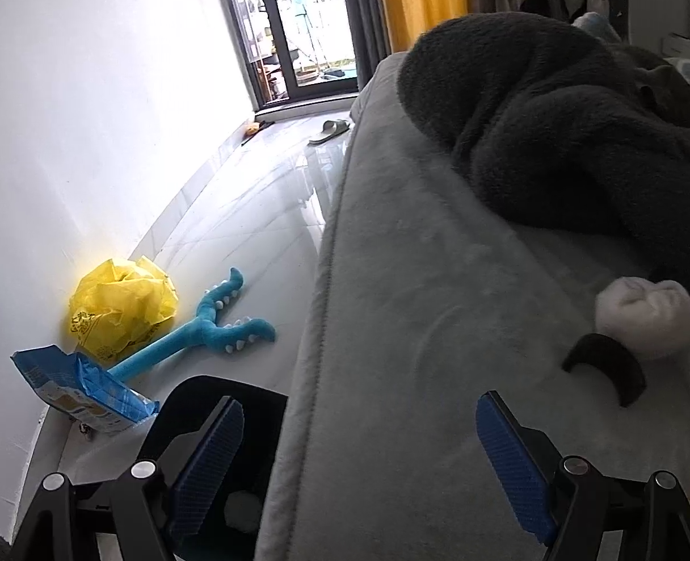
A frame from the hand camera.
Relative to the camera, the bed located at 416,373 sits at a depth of 17.8 cm.
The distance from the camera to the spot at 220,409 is 9.8 cm.
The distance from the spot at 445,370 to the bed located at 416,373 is 1.6 cm.
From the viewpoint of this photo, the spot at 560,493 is 5.8 cm away.
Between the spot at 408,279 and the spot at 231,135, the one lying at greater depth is the spot at 231,135.
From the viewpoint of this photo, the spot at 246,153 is 172.6 cm away.
